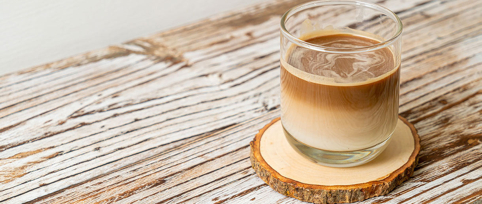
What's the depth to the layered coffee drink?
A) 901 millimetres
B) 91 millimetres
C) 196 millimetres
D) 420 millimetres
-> D)
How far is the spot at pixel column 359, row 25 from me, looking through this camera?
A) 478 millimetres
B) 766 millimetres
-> A)
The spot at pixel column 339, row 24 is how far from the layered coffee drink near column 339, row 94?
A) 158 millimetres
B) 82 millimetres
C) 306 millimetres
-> B)
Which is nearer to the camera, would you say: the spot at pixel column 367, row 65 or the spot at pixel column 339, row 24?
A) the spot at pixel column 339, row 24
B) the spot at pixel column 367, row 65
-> B)
